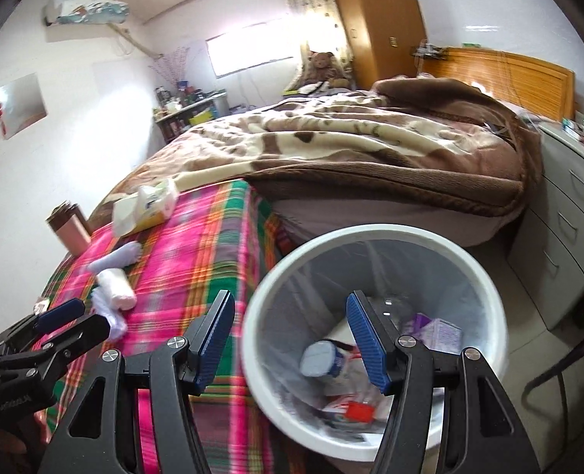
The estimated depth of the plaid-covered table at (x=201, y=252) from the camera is 30.7 cm.
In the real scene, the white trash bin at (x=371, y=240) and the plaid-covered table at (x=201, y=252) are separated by 22.0 cm, point to point.
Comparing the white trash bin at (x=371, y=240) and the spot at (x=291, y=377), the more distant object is the white trash bin at (x=371, y=240).
